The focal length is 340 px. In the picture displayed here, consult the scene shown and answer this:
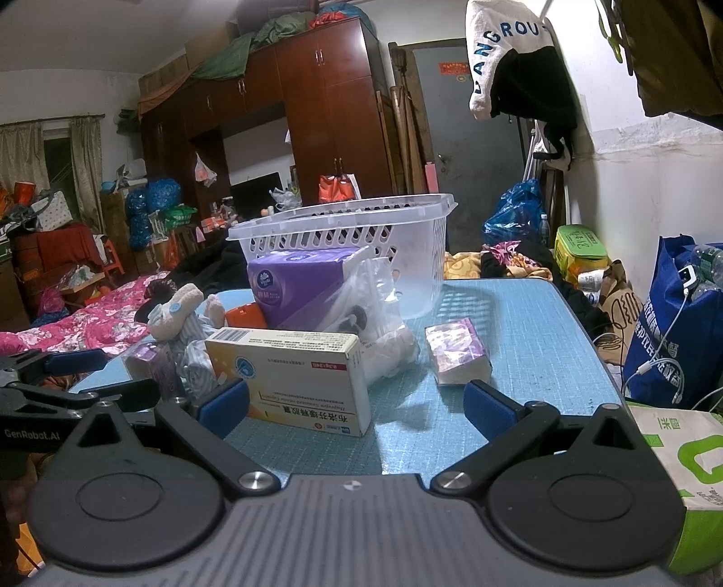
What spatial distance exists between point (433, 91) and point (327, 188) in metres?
1.219

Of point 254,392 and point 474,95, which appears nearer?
point 254,392

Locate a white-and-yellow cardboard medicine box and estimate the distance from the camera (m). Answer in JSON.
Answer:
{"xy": [294, 375], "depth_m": 0.214}

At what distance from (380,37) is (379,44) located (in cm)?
11.9

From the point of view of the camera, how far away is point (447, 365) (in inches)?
9.25

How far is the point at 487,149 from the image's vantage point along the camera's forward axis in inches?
94.95

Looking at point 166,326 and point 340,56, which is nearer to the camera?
point 166,326

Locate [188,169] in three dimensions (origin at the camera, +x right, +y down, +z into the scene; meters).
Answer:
(-1.730, -1.366, 2.930)

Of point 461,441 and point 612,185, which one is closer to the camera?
point 461,441

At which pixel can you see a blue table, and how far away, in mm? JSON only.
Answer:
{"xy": [520, 325], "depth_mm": 328}

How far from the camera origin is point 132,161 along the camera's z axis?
2971 mm

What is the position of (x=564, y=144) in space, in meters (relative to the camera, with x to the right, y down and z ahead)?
(0.883, -0.678, 1.121)

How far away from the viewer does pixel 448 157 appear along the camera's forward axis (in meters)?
2.524

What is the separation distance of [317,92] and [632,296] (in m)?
2.560

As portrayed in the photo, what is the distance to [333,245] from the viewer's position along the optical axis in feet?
1.197

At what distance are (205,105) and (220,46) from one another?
2.105ft

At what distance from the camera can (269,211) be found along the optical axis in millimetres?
2945

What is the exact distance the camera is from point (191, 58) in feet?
8.027

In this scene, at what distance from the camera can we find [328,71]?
7.291 ft
